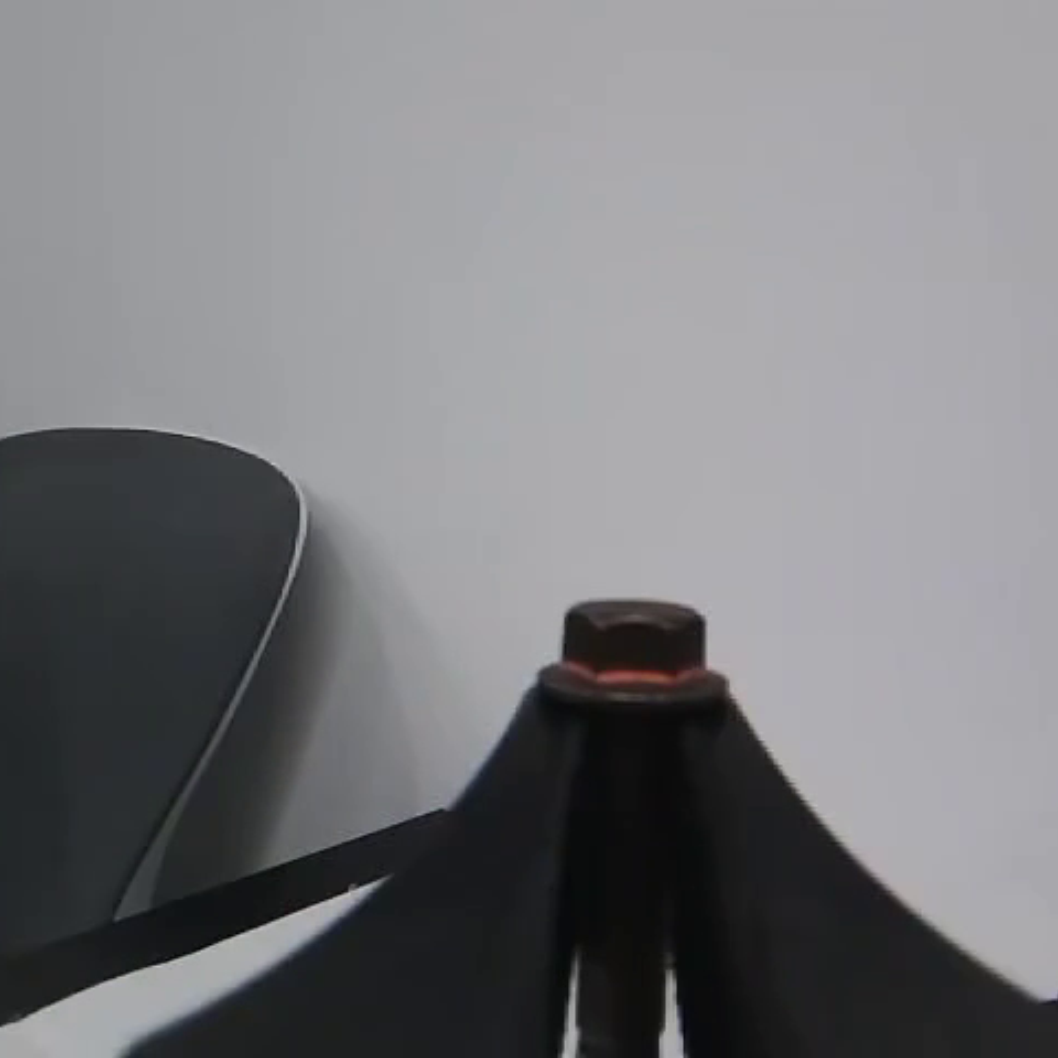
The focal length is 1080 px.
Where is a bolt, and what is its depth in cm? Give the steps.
Location: (633, 642)
Opposite edges: (563, 637), (704, 637)
Size in the image = 704 - 563 = 141 px
Physical size ~ 1.5 cm
Distance from the camera = focal length * physical size / size in the image = 1080 * 1.5 / 141 = 11.5 cm
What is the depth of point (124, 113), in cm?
104.7
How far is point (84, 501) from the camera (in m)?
0.991
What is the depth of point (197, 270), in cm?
100.5
